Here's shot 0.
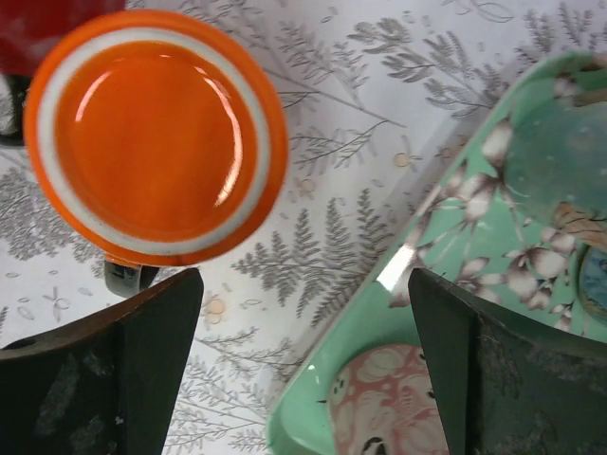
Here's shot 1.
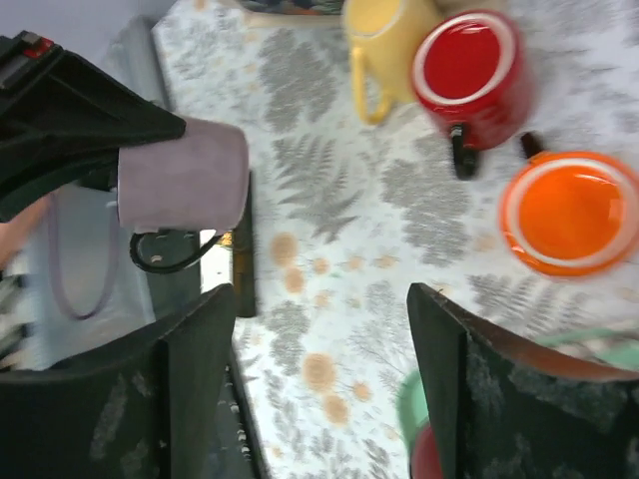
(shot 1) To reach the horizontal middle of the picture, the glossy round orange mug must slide left.
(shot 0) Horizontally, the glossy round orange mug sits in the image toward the left.
